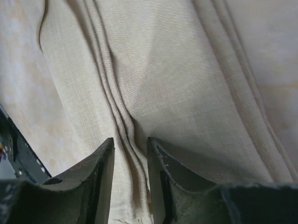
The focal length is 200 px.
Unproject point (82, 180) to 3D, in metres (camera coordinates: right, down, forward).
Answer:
(-0.024, 0.025, 0.071)

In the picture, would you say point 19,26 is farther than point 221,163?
Yes

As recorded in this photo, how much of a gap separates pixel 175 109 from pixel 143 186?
2.88 inches

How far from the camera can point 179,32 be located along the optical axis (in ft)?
0.378

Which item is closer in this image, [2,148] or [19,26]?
[19,26]

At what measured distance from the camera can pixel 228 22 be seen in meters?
0.101

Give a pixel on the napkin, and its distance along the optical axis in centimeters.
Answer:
(172,70), 12.5 centimeters

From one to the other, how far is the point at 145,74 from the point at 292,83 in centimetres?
8.3

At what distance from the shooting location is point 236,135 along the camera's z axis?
109 mm

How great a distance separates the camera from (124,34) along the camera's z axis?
144 mm

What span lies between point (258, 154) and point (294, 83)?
3.7 cm

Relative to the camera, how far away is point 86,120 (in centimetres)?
19.4

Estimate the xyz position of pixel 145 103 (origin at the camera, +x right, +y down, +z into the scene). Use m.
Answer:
(-0.003, -0.006, 0.145)

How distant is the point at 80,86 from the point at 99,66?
0.038m

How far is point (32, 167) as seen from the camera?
0.341m

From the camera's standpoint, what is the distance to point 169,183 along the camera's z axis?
0.071 m

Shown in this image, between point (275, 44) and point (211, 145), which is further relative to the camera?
point (211, 145)

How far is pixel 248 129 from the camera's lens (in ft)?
0.347
